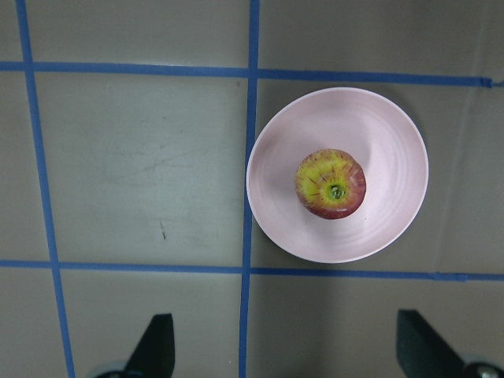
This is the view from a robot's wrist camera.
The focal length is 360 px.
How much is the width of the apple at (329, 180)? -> Roughly 6.9 centimetres.
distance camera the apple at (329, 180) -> Somewhere near 35.3 centimetres.
